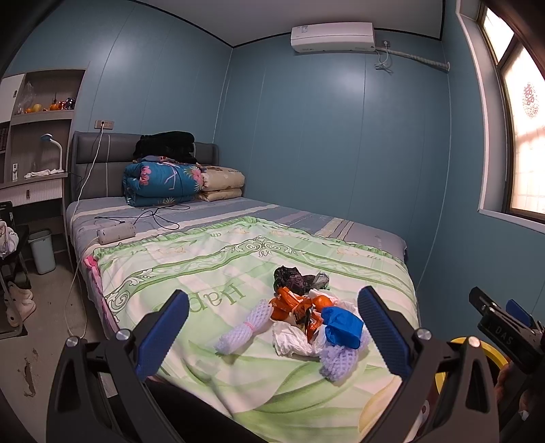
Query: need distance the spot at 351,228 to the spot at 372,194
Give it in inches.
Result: 16.9 in.
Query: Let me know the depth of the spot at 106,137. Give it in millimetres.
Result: 1301 mm.
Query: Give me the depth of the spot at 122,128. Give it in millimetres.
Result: 1474 mm.
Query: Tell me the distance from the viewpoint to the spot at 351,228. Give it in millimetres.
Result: 1576 mm.
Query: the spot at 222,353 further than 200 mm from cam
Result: Yes.
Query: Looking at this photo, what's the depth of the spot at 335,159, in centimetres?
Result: 183.4 cm.
